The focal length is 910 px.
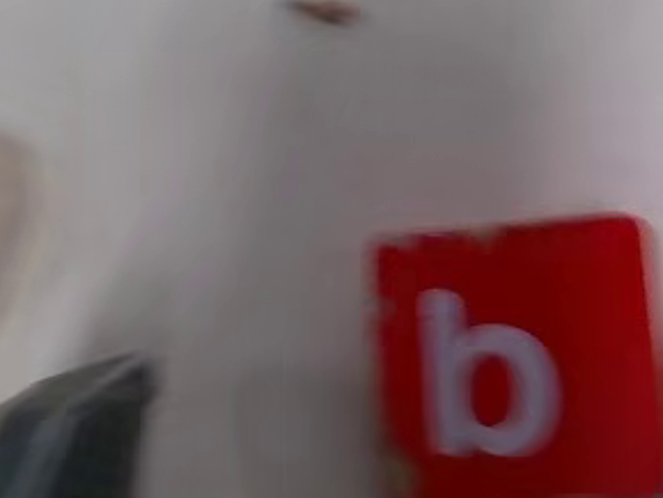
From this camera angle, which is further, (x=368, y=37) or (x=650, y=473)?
(x=368, y=37)

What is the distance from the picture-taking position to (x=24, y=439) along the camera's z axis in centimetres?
7.3

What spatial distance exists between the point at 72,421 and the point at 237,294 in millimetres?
36

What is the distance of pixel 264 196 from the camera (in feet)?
0.368

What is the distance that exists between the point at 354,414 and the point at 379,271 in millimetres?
17

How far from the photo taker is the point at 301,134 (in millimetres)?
113

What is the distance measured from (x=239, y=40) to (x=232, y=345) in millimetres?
39

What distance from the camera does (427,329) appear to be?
3.74 inches

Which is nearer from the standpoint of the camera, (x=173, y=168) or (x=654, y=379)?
(x=654, y=379)

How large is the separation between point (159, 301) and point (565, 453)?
0.051 m

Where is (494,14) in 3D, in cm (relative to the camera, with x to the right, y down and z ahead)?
(2.0, -2.9, 11.3)

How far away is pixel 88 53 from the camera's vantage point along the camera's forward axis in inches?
4.75

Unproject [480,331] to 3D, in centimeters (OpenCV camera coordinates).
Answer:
(1.6, 0.9, 9.4)

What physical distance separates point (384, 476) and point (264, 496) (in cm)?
1.4

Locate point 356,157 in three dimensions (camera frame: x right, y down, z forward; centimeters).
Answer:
(0.3, -1.1, 11.1)

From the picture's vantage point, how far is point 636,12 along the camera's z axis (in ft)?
0.360

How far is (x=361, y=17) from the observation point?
11.6 cm

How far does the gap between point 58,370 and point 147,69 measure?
4.0 cm

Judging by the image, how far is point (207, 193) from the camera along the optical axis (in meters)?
0.113

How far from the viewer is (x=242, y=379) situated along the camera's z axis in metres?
0.107
